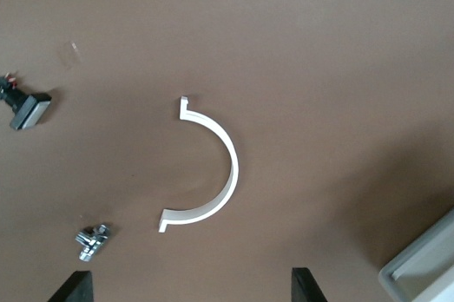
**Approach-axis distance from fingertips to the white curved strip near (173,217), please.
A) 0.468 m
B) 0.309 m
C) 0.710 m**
B)

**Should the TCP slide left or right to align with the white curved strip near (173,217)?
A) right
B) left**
B)

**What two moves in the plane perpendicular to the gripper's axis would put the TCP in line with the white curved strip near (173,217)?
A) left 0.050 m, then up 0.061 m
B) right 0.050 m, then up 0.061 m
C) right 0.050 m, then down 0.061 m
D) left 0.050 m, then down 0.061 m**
D)

